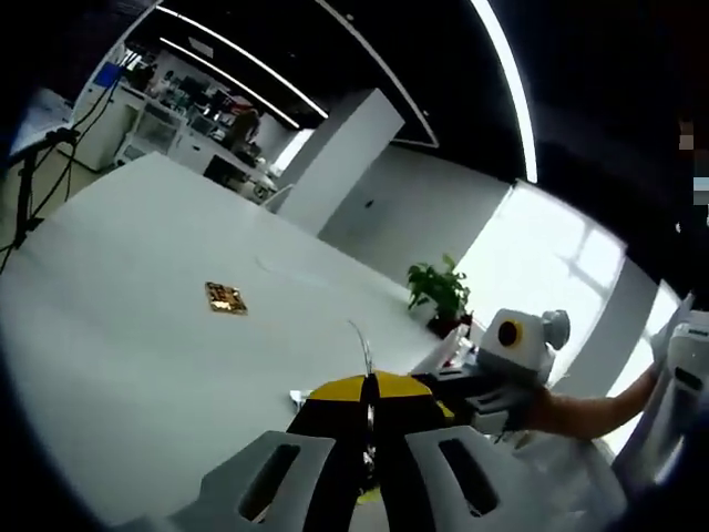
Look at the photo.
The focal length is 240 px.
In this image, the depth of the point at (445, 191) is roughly 10 feet.
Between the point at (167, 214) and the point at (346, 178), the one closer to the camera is the point at (167, 214).
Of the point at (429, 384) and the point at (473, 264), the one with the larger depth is the point at (473, 264).
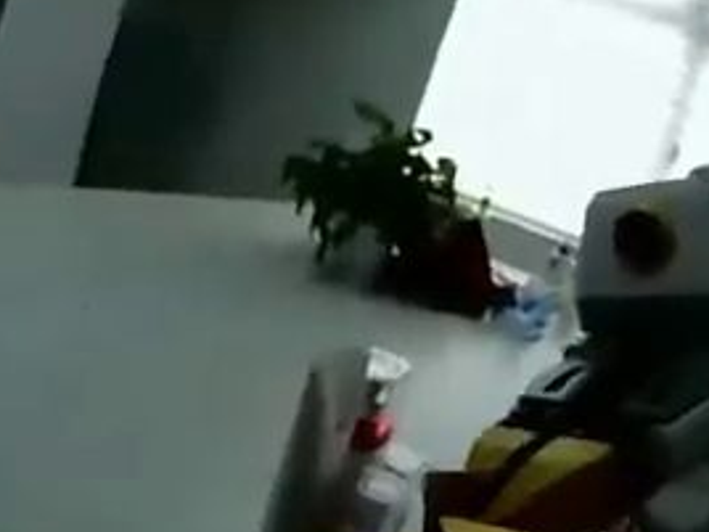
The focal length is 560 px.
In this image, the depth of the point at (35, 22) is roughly 7 feet.
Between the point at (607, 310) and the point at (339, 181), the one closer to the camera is the point at (607, 310).
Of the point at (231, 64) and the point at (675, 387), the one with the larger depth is the point at (231, 64).
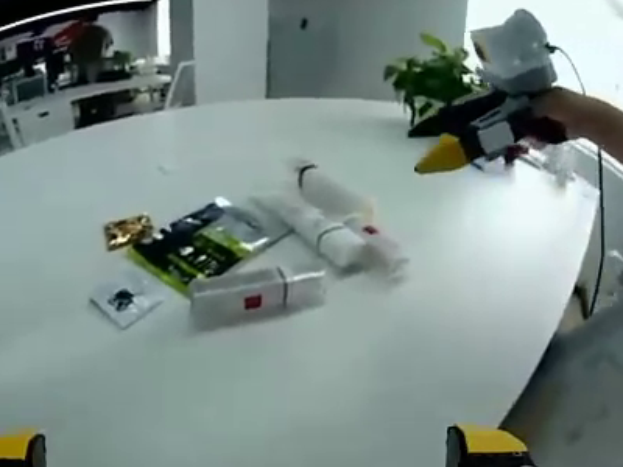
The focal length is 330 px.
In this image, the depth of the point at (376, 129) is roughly 3 feet.
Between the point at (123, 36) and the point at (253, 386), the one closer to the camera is the point at (253, 386).
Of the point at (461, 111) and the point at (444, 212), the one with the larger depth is the point at (444, 212).
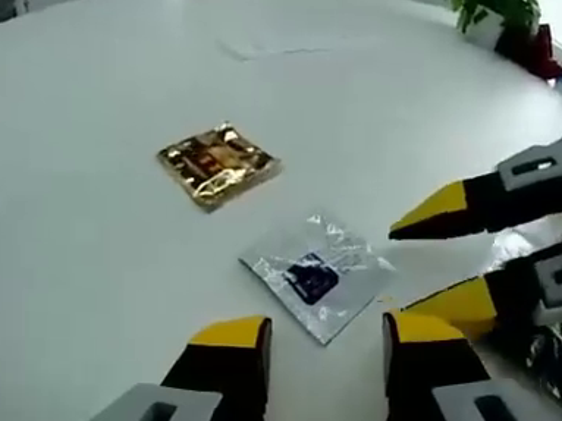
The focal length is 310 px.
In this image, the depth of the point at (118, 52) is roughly 1 foot.
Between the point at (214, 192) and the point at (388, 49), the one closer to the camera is the point at (214, 192).
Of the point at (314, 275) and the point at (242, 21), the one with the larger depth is the point at (242, 21).
